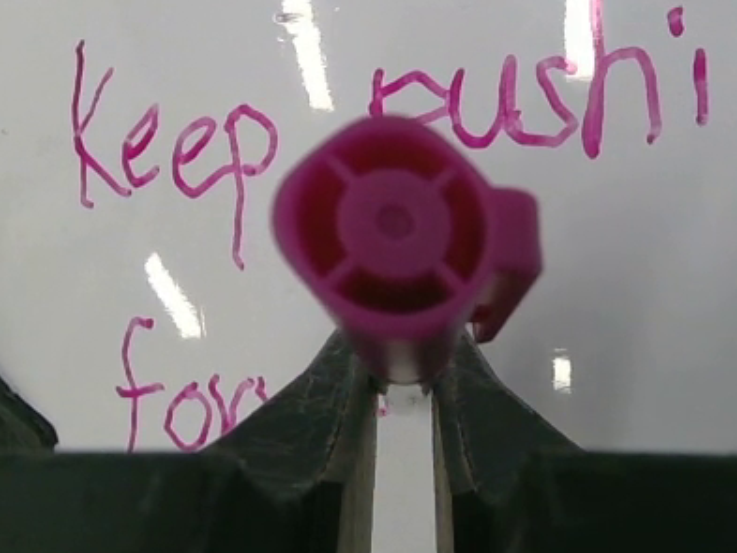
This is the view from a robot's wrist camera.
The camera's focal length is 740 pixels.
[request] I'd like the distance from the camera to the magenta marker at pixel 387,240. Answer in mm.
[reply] 54 millimetres
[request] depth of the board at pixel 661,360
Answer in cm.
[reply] 17.1 centimetres
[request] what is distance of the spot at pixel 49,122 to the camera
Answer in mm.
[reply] 228 millimetres
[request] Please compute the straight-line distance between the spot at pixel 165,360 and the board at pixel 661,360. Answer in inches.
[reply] 5.7 inches
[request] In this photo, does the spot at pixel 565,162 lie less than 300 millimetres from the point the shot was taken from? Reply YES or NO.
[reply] YES
